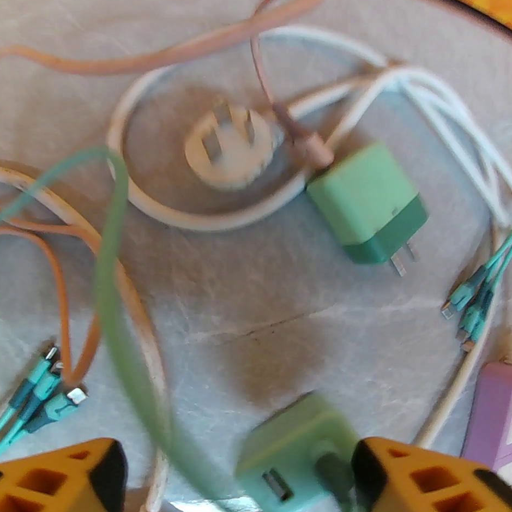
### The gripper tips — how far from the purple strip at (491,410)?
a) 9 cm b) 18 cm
b) 18 cm

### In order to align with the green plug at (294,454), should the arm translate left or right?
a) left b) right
b) right

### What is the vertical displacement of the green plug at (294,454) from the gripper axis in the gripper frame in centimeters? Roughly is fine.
2 cm down

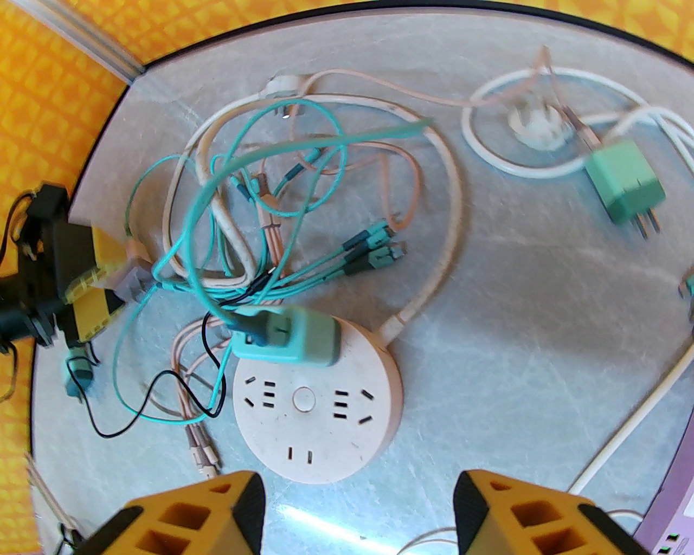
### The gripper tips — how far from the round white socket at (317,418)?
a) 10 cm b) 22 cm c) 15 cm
a) 10 cm

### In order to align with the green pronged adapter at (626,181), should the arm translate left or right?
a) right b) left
a) right

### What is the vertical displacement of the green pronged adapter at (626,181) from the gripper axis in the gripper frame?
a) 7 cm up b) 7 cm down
a) 7 cm up

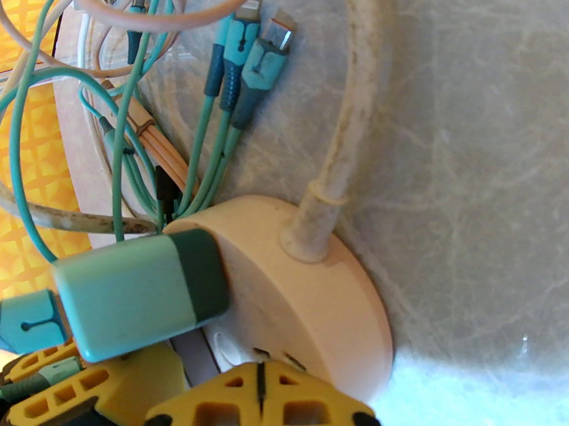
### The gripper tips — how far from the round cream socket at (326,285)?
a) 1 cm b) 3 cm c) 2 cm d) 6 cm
b) 3 cm

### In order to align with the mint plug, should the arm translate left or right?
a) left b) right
a) left

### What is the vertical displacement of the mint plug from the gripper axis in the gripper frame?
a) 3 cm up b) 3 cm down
a) 3 cm up

